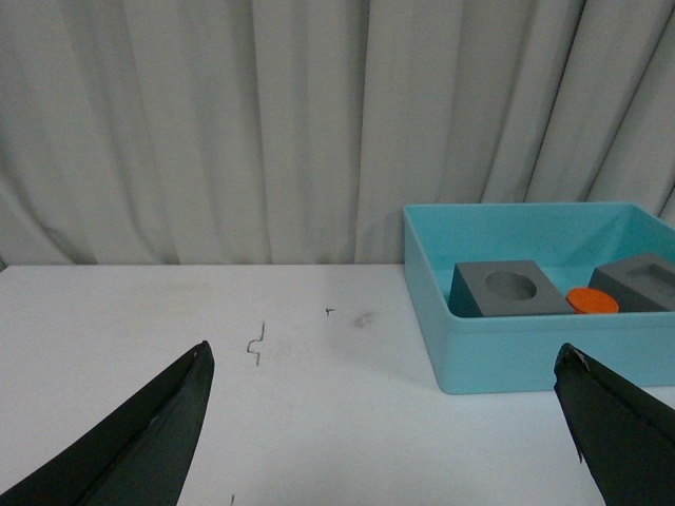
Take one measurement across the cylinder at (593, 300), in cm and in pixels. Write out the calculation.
Actual size ≈ 4.7 cm
Edge pixels: (566, 300), (614, 300)
Apparent size = 614 − 566 = 48 px
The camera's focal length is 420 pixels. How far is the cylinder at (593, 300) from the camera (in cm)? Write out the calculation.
Distance = focal length × actual size ÷ apparent size = 420 × 4.7 ÷ 48 = 41.1 cm
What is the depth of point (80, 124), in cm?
48.4
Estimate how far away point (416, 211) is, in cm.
54.9
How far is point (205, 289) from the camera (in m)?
0.571
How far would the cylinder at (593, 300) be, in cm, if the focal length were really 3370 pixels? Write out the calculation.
Distance = focal length × actual size ÷ apparent size = 3370 × 4.7 ÷ 48 = 330.0 cm
